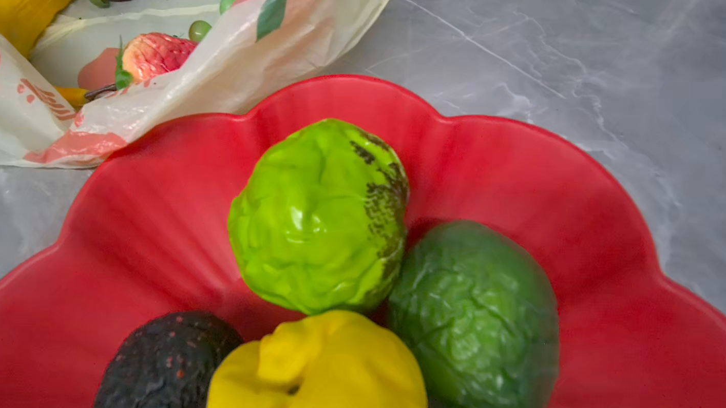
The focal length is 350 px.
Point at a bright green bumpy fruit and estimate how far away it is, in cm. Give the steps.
Location: (313, 215)
Edges: (294, 310), (349, 123)
Size in the image = √((349 - 294)² + (310 - 123)²) = 195 px
Physical size ≈ 6.1 cm
Depth = focal length · physical size / size in the image = 350 · 6.1 / 195 = 10.9 cm
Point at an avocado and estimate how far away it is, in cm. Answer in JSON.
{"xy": [149, 399], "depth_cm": 10.0}
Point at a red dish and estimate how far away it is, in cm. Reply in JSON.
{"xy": [654, 399], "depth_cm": 10.8}
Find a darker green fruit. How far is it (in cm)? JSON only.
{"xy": [474, 334], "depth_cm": 10.1}
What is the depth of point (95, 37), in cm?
27.4
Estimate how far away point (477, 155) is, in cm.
14.4
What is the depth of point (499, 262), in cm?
10.9
